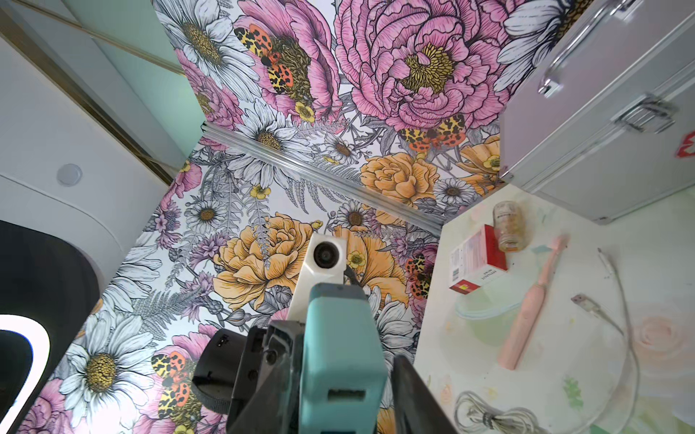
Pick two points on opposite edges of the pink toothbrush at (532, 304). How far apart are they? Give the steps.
Actual span: about 22.6 cm
Opposite edges: (504, 367), (564, 235)
Span in the image = sqrt((564 - 504)^2 + (367 - 235)^2) = 145 px
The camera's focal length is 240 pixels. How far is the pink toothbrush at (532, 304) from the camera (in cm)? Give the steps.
Distance = focal length * actual span / span in the image = 240 * 22.6 / 145 = 37.4 cm
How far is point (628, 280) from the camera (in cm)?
29.2
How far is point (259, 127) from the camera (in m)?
0.794
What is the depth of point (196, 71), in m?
0.686
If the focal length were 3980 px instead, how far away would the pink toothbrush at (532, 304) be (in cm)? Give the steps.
Distance = focal length * actual span / span in the image = 3980 * 22.6 / 145 = 620.3 cm
